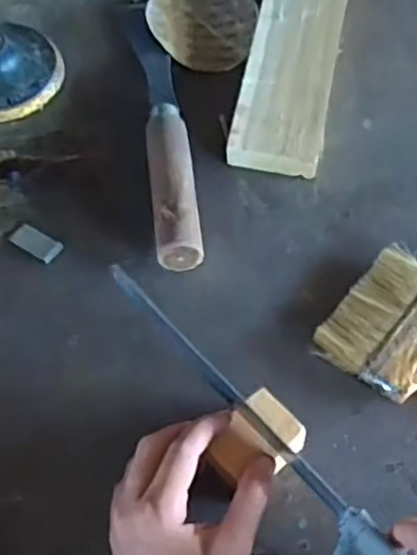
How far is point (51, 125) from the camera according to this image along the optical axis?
52.8 cm

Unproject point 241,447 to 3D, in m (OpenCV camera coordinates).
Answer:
(0.018, 0.096, 0.356)

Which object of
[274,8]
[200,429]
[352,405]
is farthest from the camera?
[274,8]

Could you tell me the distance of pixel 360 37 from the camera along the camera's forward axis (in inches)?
22.34

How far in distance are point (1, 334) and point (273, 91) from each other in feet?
0.860

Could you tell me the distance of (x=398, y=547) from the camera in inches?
11.90

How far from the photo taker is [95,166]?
509 millimetres

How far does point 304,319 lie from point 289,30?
242 mm

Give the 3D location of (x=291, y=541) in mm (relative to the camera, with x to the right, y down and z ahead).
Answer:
(49, 156, 364)

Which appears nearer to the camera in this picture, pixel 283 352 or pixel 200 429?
pixel 200 429

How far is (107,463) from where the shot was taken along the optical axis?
0.406 meters

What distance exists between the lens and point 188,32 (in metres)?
0.558

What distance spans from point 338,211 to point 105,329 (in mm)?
186

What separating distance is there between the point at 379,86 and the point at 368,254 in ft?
0.538

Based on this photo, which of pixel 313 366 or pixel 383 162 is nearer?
pixel 313 366

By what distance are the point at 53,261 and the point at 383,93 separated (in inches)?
11.42

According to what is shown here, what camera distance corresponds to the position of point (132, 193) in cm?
49.5

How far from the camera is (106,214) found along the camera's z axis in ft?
1.598

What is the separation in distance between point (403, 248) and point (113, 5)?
32.6 centimetres

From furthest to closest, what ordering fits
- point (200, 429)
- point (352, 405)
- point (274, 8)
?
point (274, 8), point (352, 405), point (200, 429)

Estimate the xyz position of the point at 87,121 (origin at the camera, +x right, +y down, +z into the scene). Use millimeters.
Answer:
(-90, -116, 528)

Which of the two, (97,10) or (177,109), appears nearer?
(177,109)

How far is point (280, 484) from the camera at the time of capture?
38.0cm
